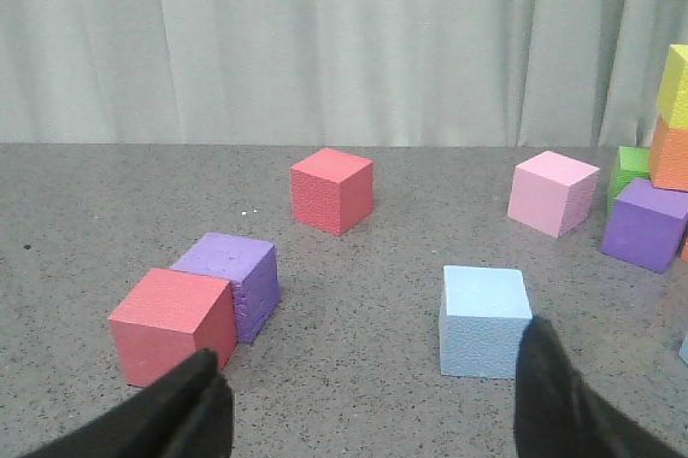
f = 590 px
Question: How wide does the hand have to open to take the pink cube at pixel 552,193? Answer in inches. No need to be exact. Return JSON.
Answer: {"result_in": 3}

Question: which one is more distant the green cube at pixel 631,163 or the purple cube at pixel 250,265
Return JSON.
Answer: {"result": "green cube"}

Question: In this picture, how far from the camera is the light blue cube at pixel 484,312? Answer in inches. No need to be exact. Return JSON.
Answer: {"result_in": 16}

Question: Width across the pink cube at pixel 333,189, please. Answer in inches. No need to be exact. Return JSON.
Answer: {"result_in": 3}

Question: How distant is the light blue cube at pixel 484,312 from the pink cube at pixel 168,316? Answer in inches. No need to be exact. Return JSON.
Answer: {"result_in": 8}

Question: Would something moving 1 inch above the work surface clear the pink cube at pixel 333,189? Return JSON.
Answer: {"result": false}

